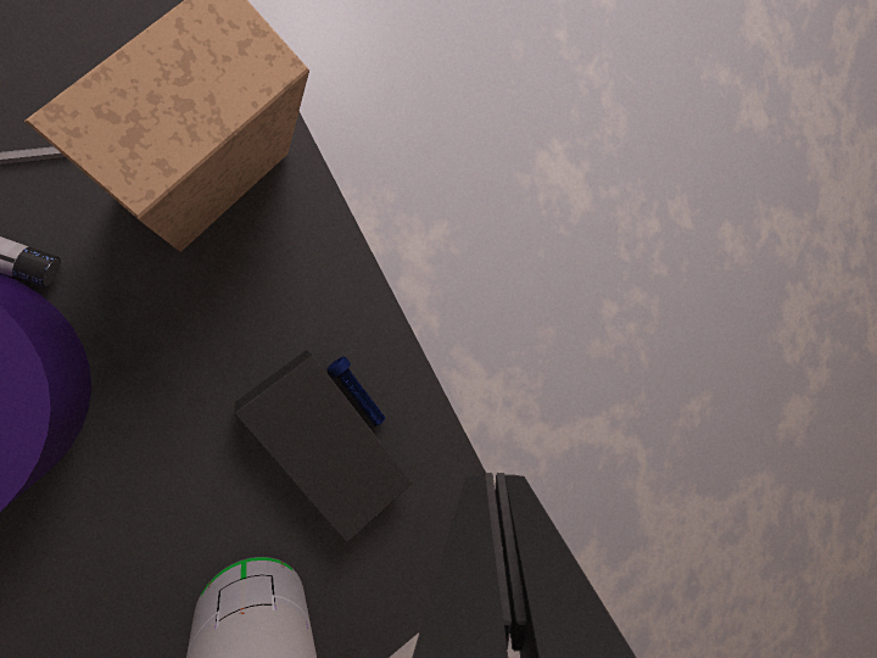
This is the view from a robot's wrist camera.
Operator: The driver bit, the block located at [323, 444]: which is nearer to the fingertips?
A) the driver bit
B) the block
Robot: B
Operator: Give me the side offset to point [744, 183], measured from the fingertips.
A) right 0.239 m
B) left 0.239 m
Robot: A
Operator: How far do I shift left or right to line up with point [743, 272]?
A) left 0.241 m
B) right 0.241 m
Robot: B
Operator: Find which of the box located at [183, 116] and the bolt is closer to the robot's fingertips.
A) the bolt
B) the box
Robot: B
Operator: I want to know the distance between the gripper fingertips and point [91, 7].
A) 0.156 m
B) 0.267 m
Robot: B
